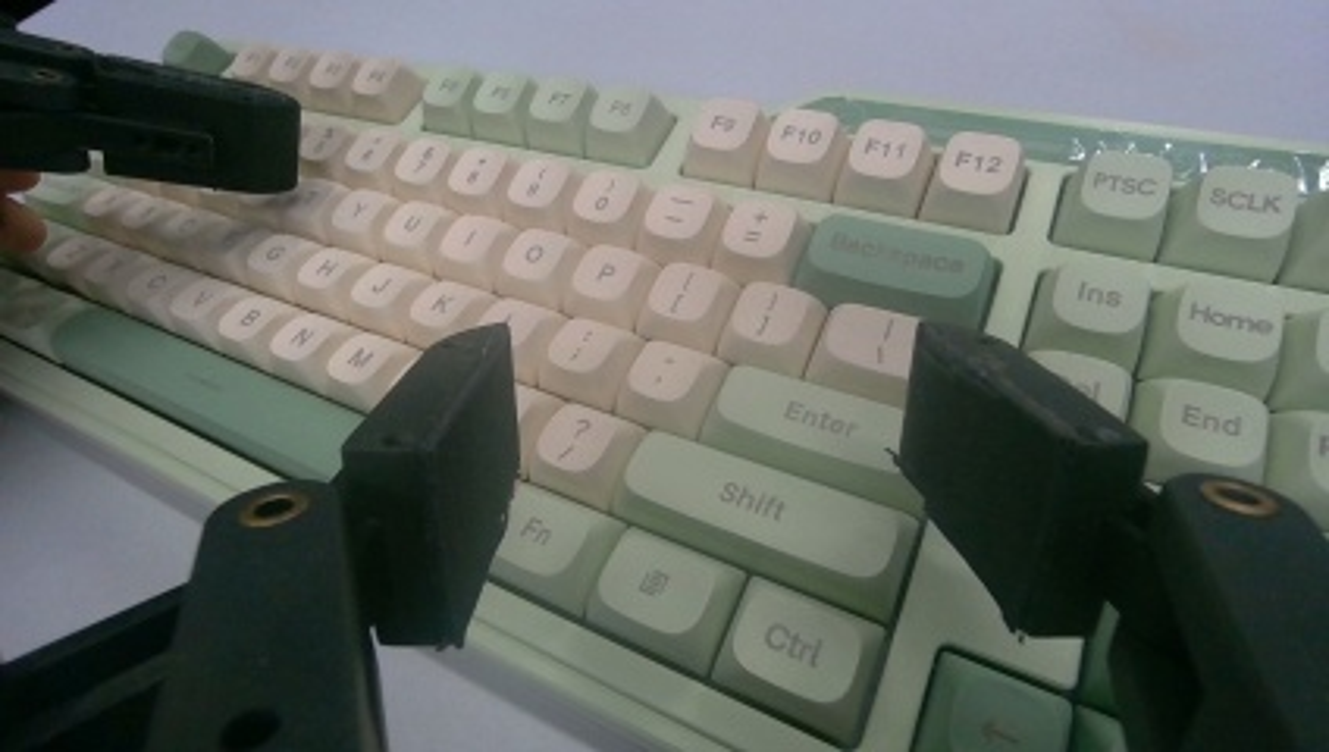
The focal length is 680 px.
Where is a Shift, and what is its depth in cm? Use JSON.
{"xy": [756, 502], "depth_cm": 11.4}
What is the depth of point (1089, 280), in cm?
12.0
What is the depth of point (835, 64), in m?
0.228
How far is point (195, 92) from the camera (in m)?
0.155
